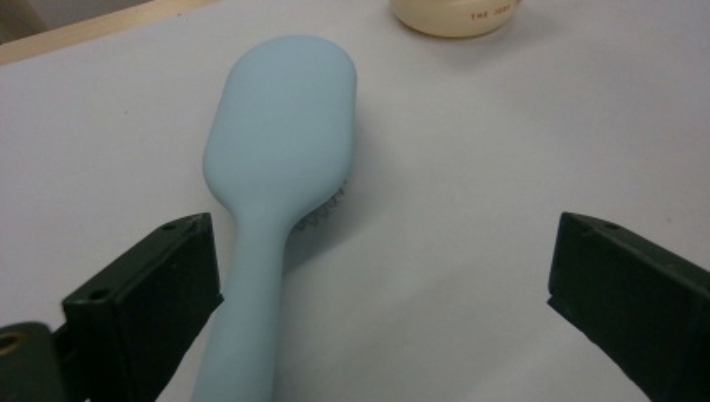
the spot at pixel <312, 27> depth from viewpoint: 11.9 inches
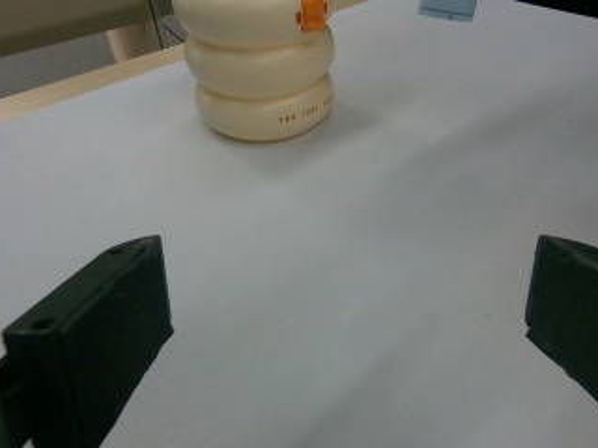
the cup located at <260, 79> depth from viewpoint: 9.9 inches
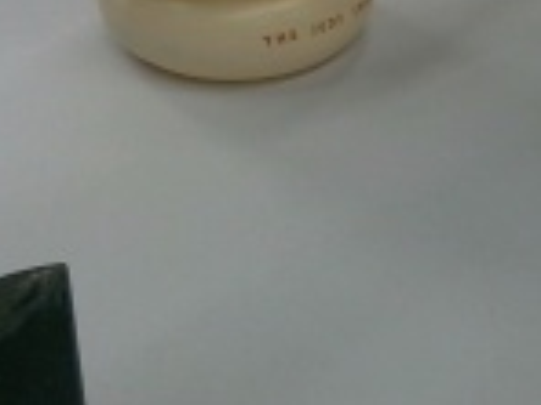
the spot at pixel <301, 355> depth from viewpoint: 7.9 inches
